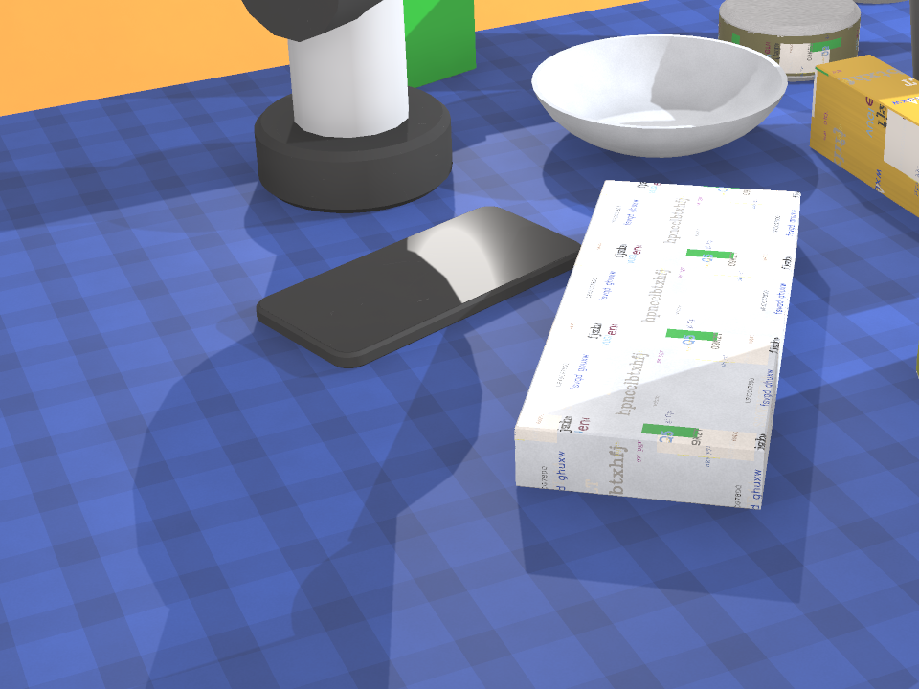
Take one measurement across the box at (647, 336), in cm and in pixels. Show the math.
Real size ≈ 9.8 cm
Opposite edges: (553, 324), (781, 355)
Size in pixels = sqrt((781 - 553)^2 + (355 - 324)^2) = 230 px
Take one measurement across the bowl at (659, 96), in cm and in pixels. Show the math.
Real size ≈ 13.2 cm
Opposite edges: (537, 96), (782, 96)
Size in pixels = 782 - 537 = 245 px
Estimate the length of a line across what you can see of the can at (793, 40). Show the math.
Real size ≈ 8.1 cm
Opposite edges: (722, 40), (858, 40)
Size in pixels = 858 - 722 = 136 px
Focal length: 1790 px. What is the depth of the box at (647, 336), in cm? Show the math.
Depth = focal length * real size / size in pixels = 1790 * 9.8 / 230 = 76.3 cm
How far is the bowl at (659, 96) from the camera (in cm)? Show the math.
Depth = focal length * real size / size in pixels = 1790 * 13.2 / 245 = 96.4 cm
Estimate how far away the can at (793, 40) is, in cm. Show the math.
Depth = focal length * real size / size in pixels = 1790 * 8.1 / 136 = 106.6 cm
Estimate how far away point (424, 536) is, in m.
0.685
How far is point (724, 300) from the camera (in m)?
0.779
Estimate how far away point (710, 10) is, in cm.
118.7
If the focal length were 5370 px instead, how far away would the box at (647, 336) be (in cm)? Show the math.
Depth = focal length * real size / size in pixels = 5370 * 9.8 / 230 = 228.8 cm
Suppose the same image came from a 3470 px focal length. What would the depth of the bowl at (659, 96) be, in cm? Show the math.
Depth = focal length * real size / size in pixels = 3470 * 13.2 / 245 = 187.0 cm
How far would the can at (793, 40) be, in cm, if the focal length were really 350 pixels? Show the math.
Depth = focal length * real size / size in pixels = 350 * 8.1 / 136 = 20.8 cm
